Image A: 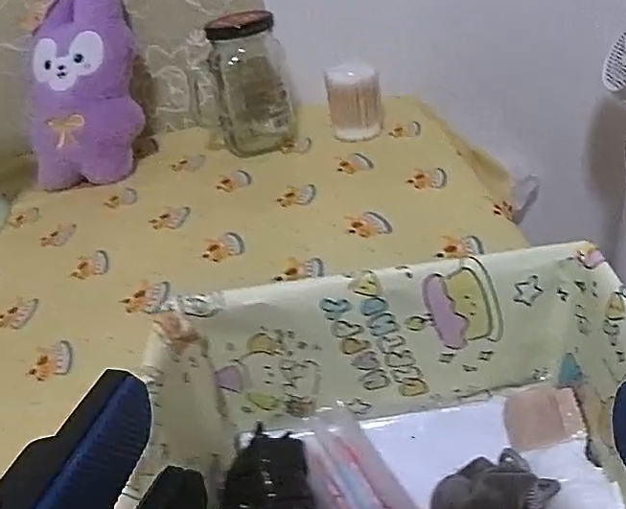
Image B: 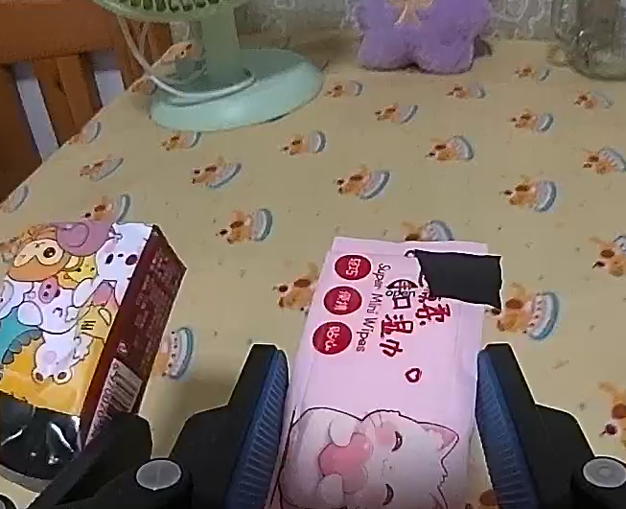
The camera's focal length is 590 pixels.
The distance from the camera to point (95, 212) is 0.428 m.
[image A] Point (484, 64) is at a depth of 0.711 m.
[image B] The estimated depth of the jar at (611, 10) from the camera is 0.473 m.
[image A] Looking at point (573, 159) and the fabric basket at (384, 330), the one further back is point (573, 159).
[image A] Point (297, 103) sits 0.717 m from the camera.
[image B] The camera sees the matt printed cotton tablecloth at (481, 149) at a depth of 0.433 m.
